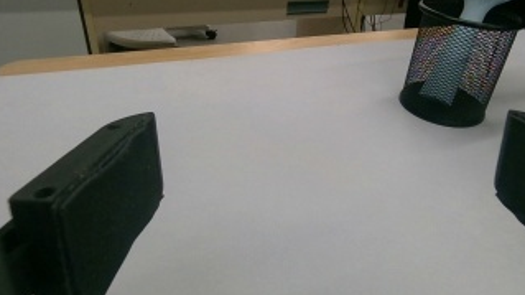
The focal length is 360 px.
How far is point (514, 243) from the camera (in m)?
0.214
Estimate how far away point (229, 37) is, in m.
2.185
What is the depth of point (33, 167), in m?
0.238
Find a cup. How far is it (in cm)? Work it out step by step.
Position in the image: (463, 48)
Opposite edges: (447, 126), (470, 21)
Span in the image = sqrt((470 - 447)^2 + (126 - 21)^2) = 107 px
Physical span: about 9.6 cm
Depth = focal length * physical span / span in the image = 360 * 9.6 / 107 = 32.3 cm
